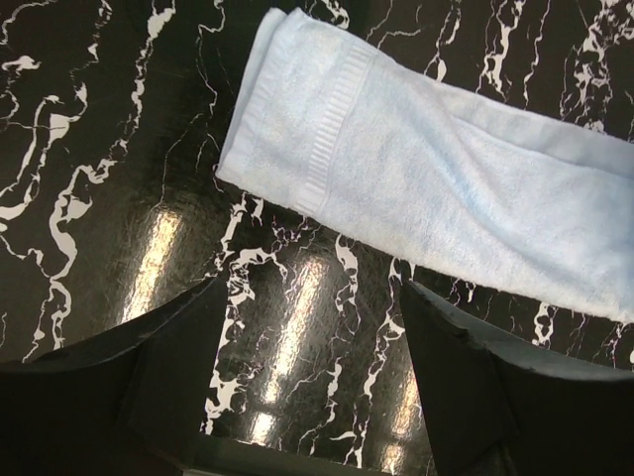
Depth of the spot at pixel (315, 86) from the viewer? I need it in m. around 0.318 m
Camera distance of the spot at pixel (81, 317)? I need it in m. around 0.292 m
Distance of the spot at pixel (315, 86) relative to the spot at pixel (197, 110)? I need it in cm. around 9.7 cm
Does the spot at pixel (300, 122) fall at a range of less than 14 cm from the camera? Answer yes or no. no
